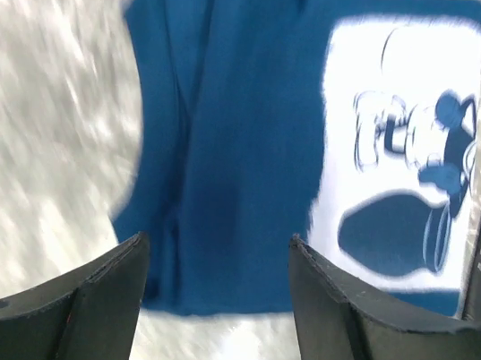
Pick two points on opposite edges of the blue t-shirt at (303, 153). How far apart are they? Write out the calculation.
True size ≈ 21.9 cm
Endpoints: (142, 145), (473, 163)
Size in pixels = √((473 - 142)² + (163 - 145)²) = 331 px
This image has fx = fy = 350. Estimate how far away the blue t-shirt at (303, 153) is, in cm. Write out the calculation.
Distance = focal length × true size / size in pixels = 350 × 21.9 / 331 = 23.2 cm
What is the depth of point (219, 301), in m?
0.22
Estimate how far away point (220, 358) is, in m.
0.24
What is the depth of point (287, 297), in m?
0.23
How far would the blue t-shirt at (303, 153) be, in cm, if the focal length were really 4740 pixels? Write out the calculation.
Distance = focal length × true size / size in pixels = 4740 × 21.9 / 331 = 313.6 cm
